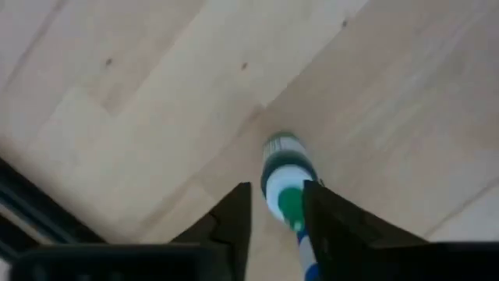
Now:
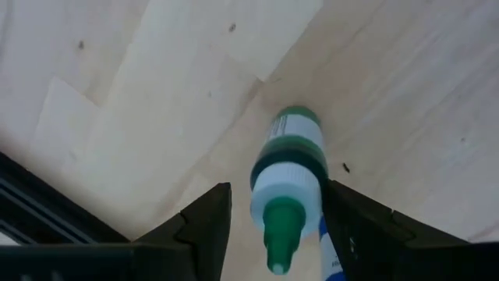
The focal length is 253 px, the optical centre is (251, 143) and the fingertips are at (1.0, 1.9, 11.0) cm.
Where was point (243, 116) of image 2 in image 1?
[242, 136]
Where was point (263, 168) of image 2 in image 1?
[271, 173]
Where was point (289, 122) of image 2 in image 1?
[283, 142]
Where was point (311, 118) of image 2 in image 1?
[298, 141]
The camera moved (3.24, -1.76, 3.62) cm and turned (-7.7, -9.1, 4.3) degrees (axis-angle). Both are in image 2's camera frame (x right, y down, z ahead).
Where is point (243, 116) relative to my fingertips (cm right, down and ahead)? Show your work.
In image 1: (242, 136)
Lens distortion: small
With the camera's turn undone = (242, 136) rotated by (7.7, 9.1, -4.3) degrees = (281, 101)
Parallax in x = 281 - 243 = 38 px
Pixels from centre = 281 - 251 = 30 px
Depth = (focal length * move right - pixels from centre * move ahead) / parallax = (253 * 3.24 - 30 * 3.62) / 38 = (819.72 - 108.6) / 38 = 711.12 / 38 = 18.7 cm
Right of the camera = (x - centre x) * depth / focal length = (243 - 251) * 18.7 / 253 = -0.6 cm
Down from the camera = (y - centre y) * depth / focal length = (116 - 143) * 18.7 / 253 = -2.0 cm
Offset = (right, down, depth) - fingertips = (-0.6, -2.0, 18.7) - (1.0, 1.9, 11.0) = (-1.6, -3.9, 7.7) cm
If I closed now, would that point be between the fingertips? no
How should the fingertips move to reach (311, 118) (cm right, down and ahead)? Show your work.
In image 1: (298, 141)
Lens distortion: small
With the camera's turn undone = (298, 141) rotated by (7.7, 9.1, -4.3) degrees = (340, 101)
Parallax in x = 340 - 311 = 29 px
Pixels from centre = 340 - 251 = 89 px
Depth = (focal length * move right - pixels from centre * move ahead) / parallax = (253 * 3.24 - 89 * 3.62) / 29 = (819.72 - 322.18) / 29 = 497.54 / 29 = 17.2 cm
Right of the camera = (x - centre x) * depth / focal length = (311 - 251) * 17.2 / 253 = 4.1 cm
Down from the camera = (y - centre y) * depth / focal length = (118 - 143) * 17.2 / 253 = -1.7 cm
Offset = (right, down, depth) - fingertips = (4.1, -1.7, 17.2) - (1.0, 1.9, 11.0) = (3.1, -3.6, 6.2) cm
If I closed now, would that point be between the fingertips? no
